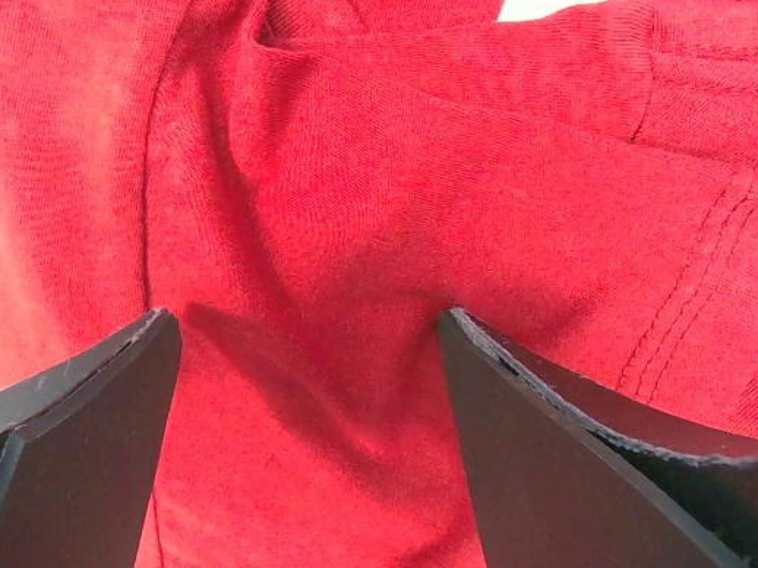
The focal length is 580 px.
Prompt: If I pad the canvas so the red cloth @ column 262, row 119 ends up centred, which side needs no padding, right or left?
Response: right

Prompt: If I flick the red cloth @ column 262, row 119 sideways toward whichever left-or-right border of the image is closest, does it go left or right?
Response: left

